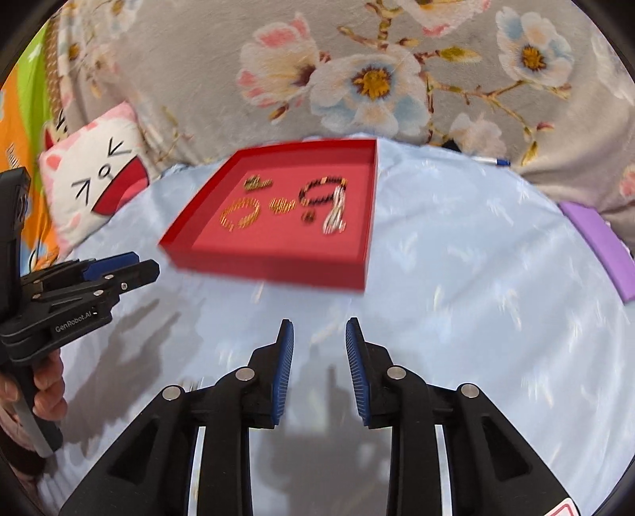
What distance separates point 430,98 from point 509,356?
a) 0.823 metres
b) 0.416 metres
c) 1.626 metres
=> b
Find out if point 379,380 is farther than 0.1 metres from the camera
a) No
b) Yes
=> a
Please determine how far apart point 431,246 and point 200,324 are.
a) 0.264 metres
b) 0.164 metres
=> a
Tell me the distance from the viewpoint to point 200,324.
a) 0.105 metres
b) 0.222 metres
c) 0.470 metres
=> b
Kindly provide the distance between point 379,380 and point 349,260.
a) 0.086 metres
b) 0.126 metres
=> b
